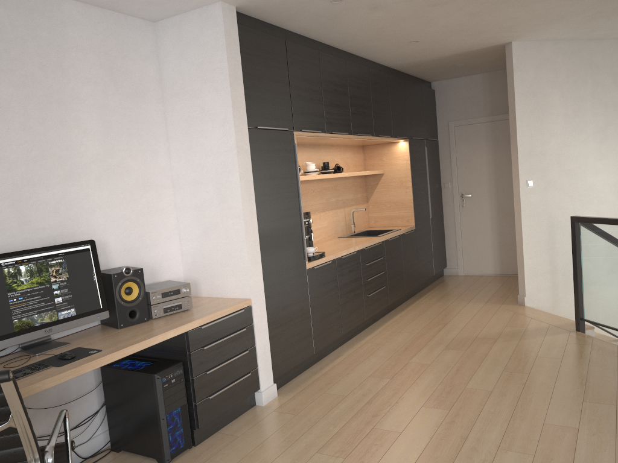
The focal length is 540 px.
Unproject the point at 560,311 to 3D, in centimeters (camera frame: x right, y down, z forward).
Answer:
(269, 85, 571)

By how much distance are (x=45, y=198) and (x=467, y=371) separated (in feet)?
10.1

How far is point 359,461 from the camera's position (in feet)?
9.32

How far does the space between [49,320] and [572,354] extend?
3.64m

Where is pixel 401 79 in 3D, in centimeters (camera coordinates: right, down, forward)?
(108, -177, 624)

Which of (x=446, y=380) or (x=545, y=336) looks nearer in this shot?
(x=446, y=380)

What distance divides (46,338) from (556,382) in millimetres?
3210

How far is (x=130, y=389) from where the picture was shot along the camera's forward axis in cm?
305

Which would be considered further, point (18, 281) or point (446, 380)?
point (446, 380)

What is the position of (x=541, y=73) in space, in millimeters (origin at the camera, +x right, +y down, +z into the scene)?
(2364, -1608, 5452)

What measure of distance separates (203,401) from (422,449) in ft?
4.22

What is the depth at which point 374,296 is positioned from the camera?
212 inches

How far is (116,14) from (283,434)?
285 centimetres

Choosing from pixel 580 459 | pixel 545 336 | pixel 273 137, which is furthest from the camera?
pixel 545 336

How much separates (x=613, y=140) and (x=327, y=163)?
10.2 ft

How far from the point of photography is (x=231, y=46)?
11.5 ft

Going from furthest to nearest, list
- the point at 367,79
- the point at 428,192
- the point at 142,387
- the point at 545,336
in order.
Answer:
1. the point at 428,192
2. the point at 367,79
3. the point at 545,336
4. the point at 142,387

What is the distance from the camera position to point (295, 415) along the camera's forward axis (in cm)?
347

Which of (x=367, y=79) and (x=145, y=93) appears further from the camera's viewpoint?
(x=367, y=79)

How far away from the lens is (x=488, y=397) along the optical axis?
3476 mm

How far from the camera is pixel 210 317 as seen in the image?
3256 mm

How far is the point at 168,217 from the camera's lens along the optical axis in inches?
149

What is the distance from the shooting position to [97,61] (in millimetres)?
3320
